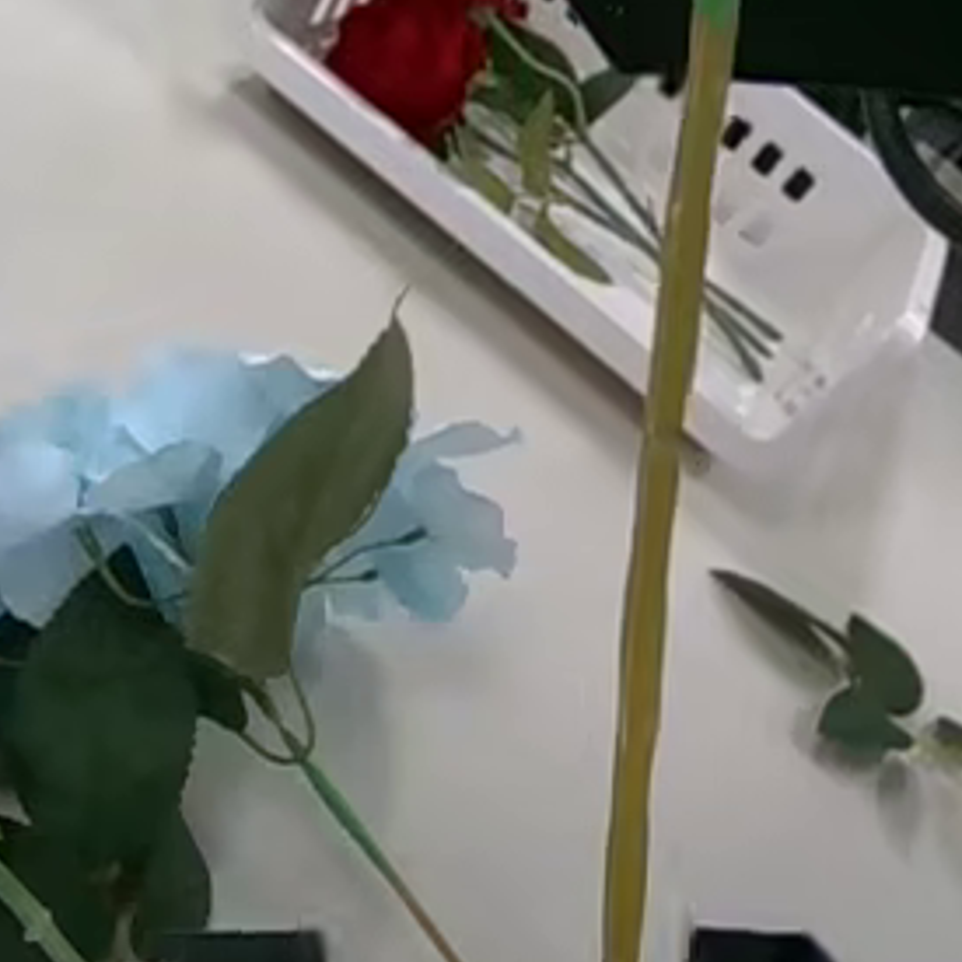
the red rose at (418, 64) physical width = 0.072m
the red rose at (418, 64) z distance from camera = 0.665m
